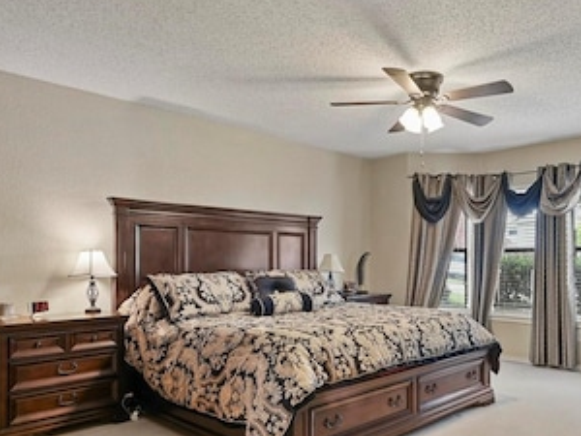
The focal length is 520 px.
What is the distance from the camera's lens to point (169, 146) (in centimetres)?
516

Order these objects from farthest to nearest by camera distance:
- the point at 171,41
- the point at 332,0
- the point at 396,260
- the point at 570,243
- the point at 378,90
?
1. the point at 396,260
2. the point at 570,243
3. the point at 378,90
4. the point at 171,41
5. the point at 332,0

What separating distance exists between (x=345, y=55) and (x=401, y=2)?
761 mm

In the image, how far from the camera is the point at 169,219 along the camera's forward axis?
5.05m

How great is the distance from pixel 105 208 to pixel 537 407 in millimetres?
3989

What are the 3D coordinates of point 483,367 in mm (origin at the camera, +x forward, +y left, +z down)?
(4110, -1641, 1266)

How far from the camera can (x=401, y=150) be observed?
636cm

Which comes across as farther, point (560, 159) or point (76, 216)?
point (560, 159)

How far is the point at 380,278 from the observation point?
674cm

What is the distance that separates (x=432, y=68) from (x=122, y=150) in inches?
109

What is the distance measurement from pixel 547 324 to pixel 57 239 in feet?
15.9

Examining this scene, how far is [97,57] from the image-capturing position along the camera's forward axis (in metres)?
3.88

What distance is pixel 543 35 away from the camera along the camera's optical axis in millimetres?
3026

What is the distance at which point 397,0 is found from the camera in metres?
2.75

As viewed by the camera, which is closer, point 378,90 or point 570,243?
point 378,90

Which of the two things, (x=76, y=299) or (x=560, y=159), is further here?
(x=560, y=159)

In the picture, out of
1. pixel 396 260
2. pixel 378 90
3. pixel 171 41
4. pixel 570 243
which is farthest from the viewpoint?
pixel 396 260

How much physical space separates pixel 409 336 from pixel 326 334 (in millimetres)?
707

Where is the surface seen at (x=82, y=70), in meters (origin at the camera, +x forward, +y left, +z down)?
(4.18, 1.44, -1.04)

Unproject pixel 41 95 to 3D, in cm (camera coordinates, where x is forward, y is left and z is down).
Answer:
(449, 184, -91)

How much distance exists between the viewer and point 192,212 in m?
5.18

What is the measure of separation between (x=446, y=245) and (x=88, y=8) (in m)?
4.49

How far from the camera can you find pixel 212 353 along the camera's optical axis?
135 inches
